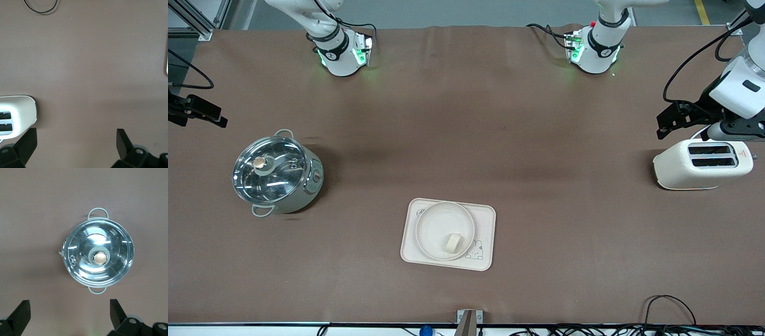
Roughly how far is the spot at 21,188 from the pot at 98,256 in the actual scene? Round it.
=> 17 inches.
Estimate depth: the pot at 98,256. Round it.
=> 16 inches.
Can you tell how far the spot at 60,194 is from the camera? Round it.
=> 22 inches.
